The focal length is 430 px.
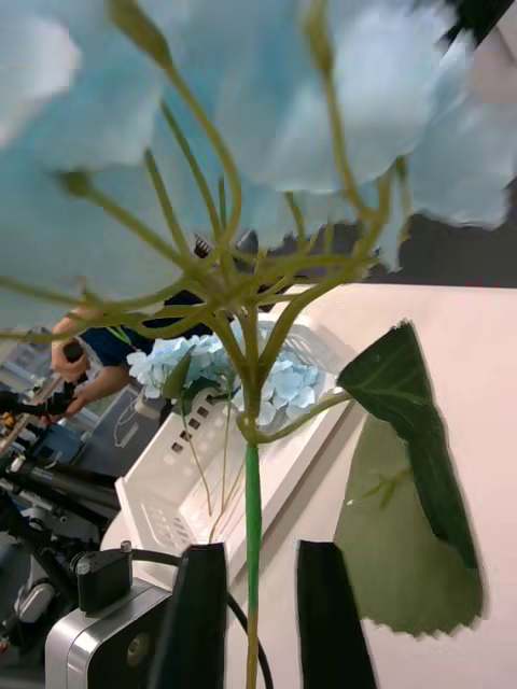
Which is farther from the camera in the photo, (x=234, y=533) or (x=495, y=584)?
(x=234, y=533)

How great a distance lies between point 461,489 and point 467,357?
0.16 m

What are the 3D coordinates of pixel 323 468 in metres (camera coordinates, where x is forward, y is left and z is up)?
(0.537, -0.090, -0.156)

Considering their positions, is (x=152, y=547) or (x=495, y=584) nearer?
(x=495, y=584)

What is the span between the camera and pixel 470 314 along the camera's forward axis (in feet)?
1.68

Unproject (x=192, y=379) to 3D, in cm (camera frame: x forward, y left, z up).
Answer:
(71.2, 10.2, -5.6)

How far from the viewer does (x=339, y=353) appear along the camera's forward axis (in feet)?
1.82

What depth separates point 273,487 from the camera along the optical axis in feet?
1.89

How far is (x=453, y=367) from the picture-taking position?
1.575ft

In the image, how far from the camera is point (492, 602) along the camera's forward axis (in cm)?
31.4

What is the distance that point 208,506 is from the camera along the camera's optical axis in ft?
2.17

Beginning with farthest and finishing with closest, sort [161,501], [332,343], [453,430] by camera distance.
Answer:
1. [161,501]
2. [332,343]
3. [453,430]

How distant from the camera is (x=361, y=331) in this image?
0.66 metres

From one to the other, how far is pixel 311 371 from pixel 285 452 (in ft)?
0.41

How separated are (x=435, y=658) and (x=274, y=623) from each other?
0.600 ft

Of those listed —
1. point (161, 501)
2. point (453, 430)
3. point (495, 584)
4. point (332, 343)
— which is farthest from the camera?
point (161, 501)

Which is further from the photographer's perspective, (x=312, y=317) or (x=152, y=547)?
(x=312, y=317)

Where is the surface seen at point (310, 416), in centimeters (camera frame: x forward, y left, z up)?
(57.2, -7.8, -9.5)

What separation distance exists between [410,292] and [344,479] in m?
0.30

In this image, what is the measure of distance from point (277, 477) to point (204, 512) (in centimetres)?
15.5

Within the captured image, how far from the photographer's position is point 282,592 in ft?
1.52

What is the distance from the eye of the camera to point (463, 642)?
0.31 m

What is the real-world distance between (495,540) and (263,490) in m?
0.31
